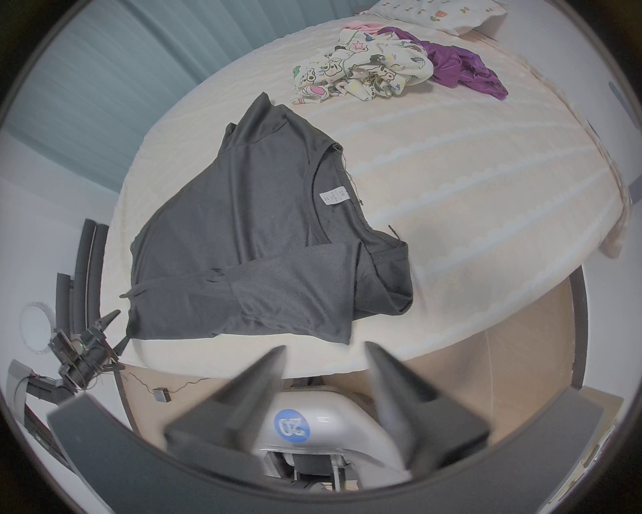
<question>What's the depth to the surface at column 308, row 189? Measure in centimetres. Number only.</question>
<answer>22.1</answer>
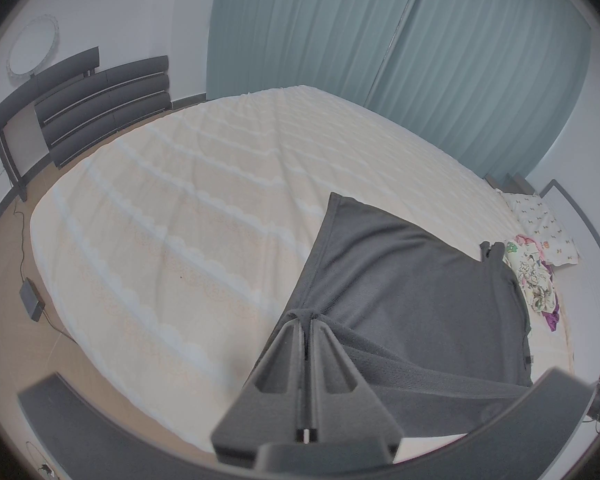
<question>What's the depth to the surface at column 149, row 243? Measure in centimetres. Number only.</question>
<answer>16.9</answer>
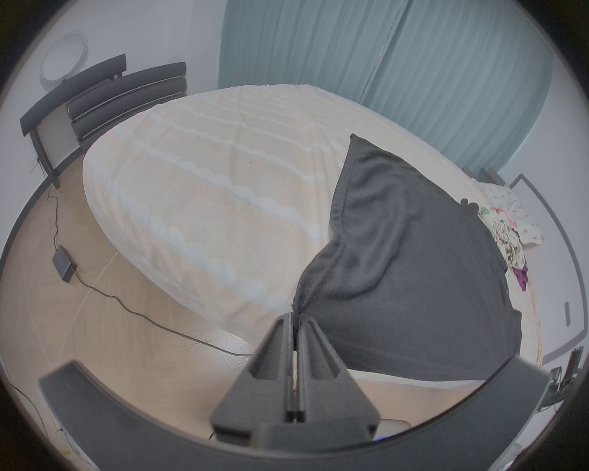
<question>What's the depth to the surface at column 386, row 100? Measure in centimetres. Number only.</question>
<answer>101.7</answer>
